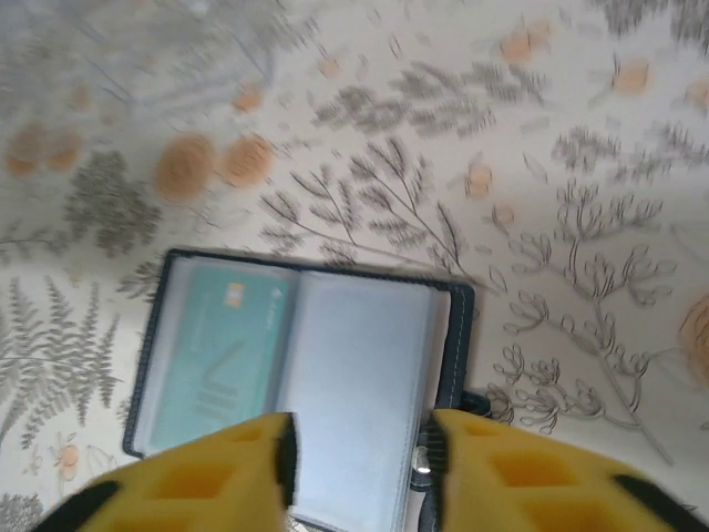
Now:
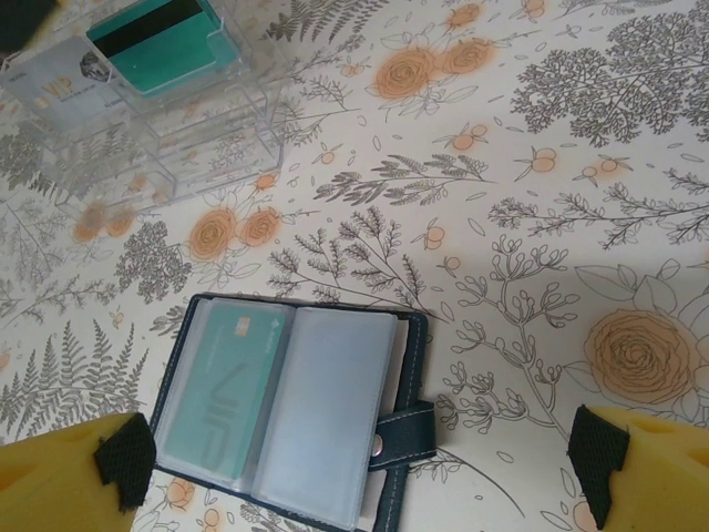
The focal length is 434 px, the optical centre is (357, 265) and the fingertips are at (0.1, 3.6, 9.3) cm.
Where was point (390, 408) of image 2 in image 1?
[431, 404]
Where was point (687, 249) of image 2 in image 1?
out of view
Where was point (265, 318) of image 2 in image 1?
[262, 285]
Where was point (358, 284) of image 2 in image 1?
[378, 240]
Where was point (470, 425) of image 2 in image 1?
[529, 422]
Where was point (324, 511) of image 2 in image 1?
[354, 525]
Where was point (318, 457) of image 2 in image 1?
[343, 461]
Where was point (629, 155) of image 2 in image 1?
out of view
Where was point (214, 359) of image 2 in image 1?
[202, 335]
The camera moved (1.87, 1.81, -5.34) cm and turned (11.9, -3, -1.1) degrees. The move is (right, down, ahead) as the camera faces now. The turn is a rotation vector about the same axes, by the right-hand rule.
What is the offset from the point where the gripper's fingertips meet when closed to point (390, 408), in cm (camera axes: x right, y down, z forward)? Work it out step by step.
Same point in image 1: (431, 404)
Lens distortion: small
Corrected for the turn = (431, 404) rotated by (-11.9, 3, 1.1) degrees = (459, 516)
Parallax in y = 516 - 408 = 108 px
Pixels from centre = 516 - 265 = 251 px
Depth = (focal length * move down - pixels from centre * move ahead) / parallax = (434 * 1.81 - 251 * (-5.34)) / 108 = (785.54 - (-1340.34)) / 108 = 2125.88 / 108 = 19.7 cm
Right of the camera = (x - centre x) * depth / focal length = (390 - 357) * 19.7 / 434 = 1.5 cm
Down from the camera = (y - centre y) * depth / focal length = (408 - 265) * 19.7 / 434 = 6.5 cm
From the fingertips = (right, down, depth) - fingertips = (1.5, 6.5, 19.7) - (0.1, 3.6, 9.3) = (1.4, 2.9, 10.4) cm
Would closing now pinch that exact spot? no
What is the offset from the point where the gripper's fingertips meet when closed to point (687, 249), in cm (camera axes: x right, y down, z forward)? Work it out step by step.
Same point in image 1: out of view, so can't triangulate
Depth by eye ~ 18.3 cm
Right of the camera ~ 14.1 cm
Down from the camera ~ -0.7 cm
From the fingertips = (right, down, depth) - fingertips = (14.1, -0.7, 18.3) - (0.1, 3.6, 9.3) = (14.0, -4.3, 9.0) cm
Would closing now pinch that exact spot? no
